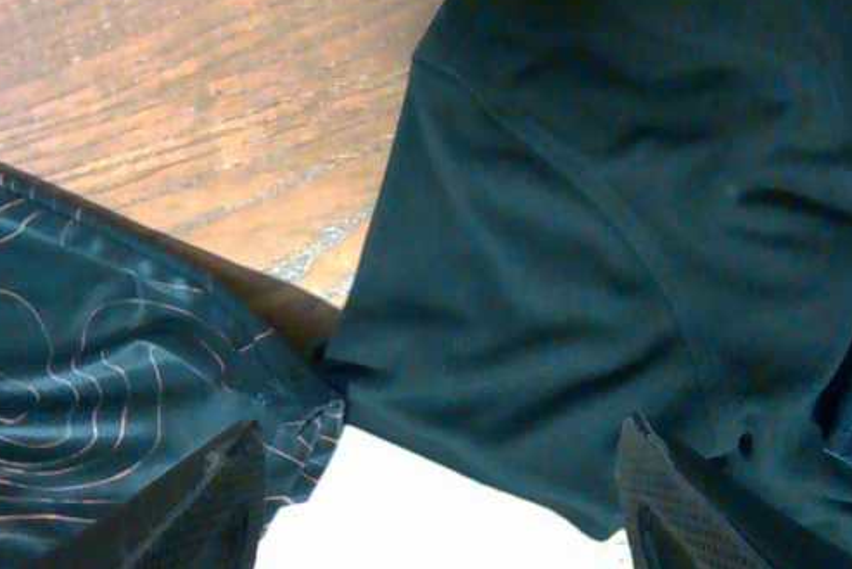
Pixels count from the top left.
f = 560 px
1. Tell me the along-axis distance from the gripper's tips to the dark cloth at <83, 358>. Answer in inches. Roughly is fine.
5 inches
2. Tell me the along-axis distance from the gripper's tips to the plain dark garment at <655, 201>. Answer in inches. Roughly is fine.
5 inches
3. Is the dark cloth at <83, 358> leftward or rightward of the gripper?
left
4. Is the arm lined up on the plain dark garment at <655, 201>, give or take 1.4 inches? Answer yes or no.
no
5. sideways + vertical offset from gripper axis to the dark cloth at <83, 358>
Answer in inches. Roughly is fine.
6 inches to the left, then 3 inches down
